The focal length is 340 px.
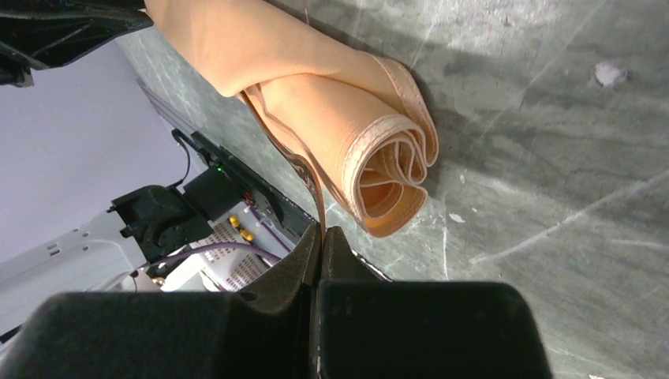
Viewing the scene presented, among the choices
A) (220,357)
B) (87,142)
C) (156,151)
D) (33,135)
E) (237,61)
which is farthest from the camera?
(156,151)

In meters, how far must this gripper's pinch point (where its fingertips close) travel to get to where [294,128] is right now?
0.05

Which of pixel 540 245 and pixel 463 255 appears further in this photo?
pixel 463 255

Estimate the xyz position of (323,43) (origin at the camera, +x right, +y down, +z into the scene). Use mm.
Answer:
(-7, -59, 140)

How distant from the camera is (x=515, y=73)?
0.10 m

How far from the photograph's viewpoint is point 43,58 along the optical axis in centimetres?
23.1

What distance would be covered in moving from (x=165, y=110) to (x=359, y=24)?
55.1cm

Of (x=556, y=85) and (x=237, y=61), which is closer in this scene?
(x=556, y=85)

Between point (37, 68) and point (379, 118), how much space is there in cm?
25.3

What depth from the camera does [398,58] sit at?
129mm

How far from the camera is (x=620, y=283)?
120mm

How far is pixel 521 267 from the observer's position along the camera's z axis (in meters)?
0.15

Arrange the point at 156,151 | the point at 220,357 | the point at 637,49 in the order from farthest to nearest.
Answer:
the point at 156,151, the point at 637,49, the point at 220,357

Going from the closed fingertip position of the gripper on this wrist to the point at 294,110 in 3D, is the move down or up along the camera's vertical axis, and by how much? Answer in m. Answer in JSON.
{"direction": "up", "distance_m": 0.052}

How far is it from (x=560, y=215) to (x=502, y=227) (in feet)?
0.09

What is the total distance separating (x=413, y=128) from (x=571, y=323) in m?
0.12

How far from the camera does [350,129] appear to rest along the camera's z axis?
12.8cm

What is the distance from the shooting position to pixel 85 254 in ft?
1.16

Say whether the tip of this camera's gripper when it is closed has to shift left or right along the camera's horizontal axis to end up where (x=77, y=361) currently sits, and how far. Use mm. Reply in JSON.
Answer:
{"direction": "left", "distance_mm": 17}

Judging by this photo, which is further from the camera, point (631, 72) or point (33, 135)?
point (33, 135)

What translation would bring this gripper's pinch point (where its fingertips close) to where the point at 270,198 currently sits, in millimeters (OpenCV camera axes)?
(-77, -6, 255)

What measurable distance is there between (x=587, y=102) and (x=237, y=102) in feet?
0.86

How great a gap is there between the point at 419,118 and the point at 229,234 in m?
0.80

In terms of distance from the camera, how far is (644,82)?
0.258 feet

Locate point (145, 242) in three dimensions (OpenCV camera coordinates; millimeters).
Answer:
(-221, 61, 385)

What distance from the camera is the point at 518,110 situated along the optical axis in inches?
4.19

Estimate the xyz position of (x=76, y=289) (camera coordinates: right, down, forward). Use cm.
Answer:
(-27.5, 10.5, 35.1)
